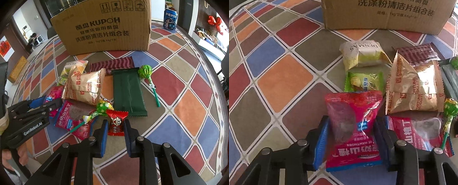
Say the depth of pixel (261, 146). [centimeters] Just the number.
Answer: 11.7
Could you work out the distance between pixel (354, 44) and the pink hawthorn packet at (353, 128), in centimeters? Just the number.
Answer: 9.4
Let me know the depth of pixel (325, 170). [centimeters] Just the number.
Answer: 10.8
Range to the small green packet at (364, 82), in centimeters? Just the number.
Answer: 13.2
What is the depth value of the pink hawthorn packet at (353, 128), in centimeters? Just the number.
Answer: 9.9
